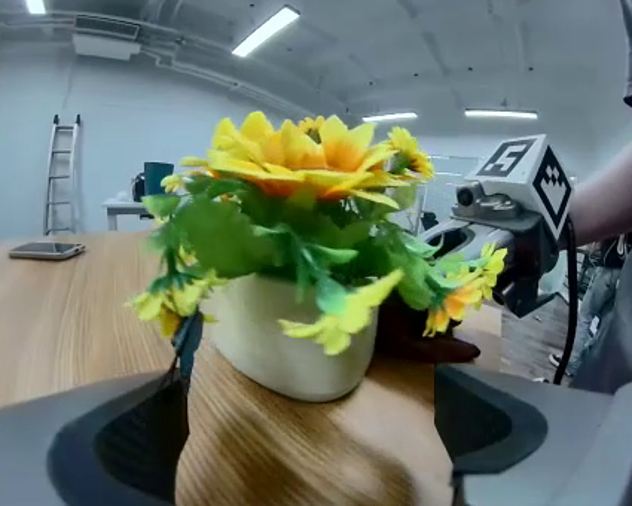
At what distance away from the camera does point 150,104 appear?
2.804 m

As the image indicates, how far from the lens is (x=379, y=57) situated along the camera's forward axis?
344.9 cm

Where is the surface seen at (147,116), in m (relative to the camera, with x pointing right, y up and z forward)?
(-2.745, 2.260, 2.836)

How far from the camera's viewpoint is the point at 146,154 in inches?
118.20

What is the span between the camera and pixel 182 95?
310.2 cm

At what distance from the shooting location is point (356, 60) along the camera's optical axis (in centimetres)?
363.8

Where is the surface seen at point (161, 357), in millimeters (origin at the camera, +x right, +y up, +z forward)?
(-125, -84, 148)

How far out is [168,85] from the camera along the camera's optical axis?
2.888 meters

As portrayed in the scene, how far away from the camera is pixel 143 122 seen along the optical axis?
9.237 feet

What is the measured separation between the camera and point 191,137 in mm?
3440

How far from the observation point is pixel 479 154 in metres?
4.325
